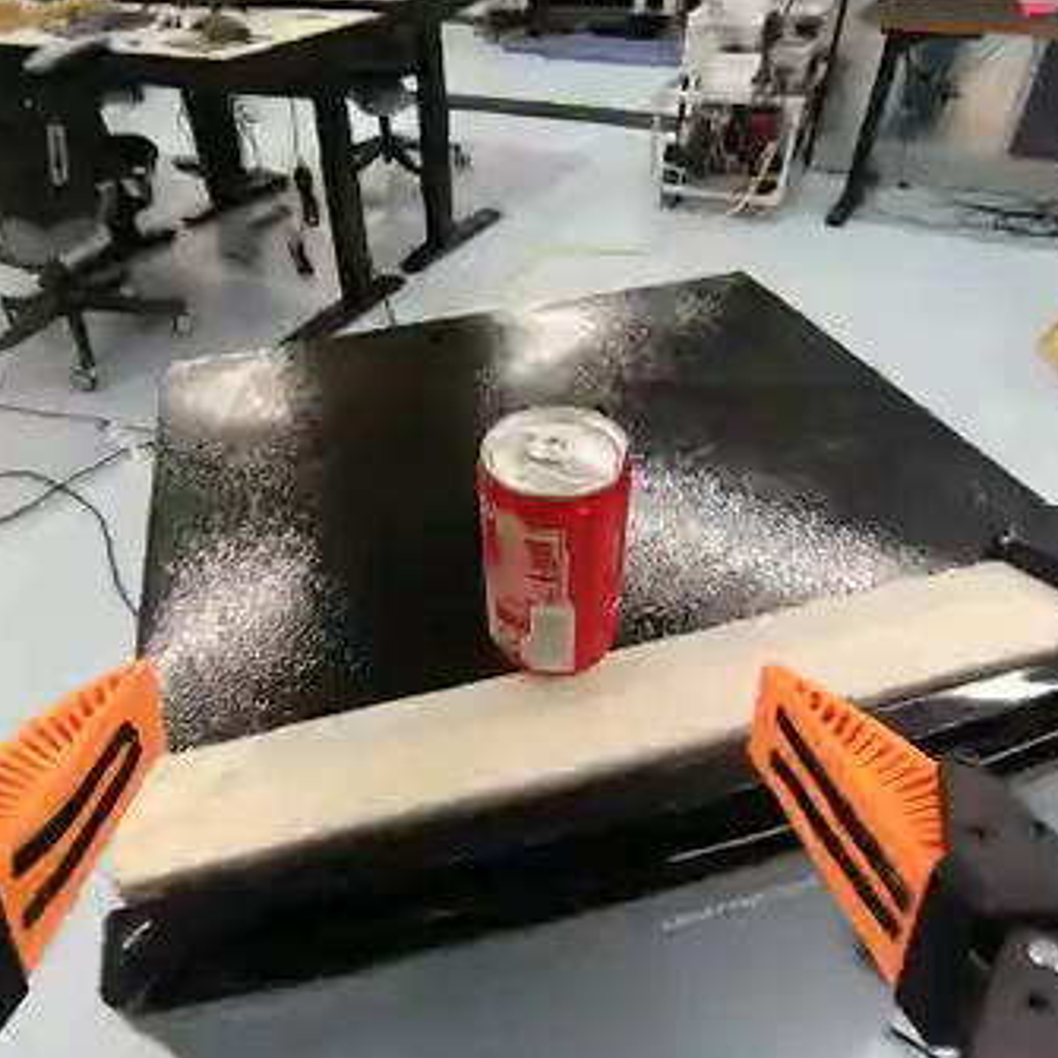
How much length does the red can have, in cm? About 11.0 cm.
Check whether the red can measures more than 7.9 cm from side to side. no
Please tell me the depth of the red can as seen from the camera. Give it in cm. Looks like 27.6 cm.
